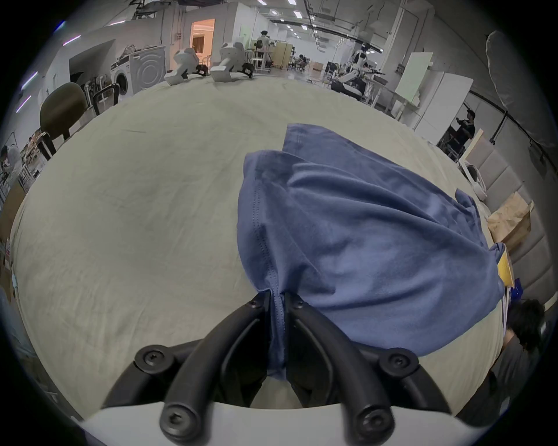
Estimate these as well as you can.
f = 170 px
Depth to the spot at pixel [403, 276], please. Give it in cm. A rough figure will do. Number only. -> 11
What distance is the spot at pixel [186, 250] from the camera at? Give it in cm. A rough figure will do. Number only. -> 10
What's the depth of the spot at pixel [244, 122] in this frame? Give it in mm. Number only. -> 215
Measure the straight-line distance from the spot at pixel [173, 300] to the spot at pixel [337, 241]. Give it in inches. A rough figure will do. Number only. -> 5
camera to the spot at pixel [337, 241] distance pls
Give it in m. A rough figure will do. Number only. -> 0.12
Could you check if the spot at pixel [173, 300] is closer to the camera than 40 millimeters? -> no
